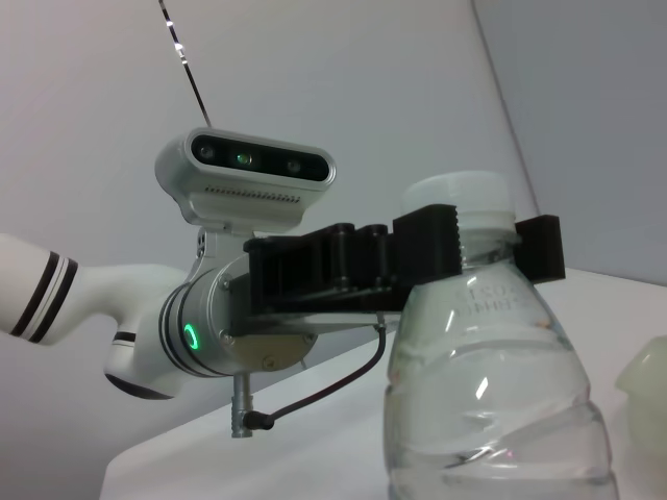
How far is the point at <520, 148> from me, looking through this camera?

80.3 cm.

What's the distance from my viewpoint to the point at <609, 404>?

47.4 cm.

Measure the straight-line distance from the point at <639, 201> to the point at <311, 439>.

39.8 cm.

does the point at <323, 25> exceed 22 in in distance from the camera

Yes.

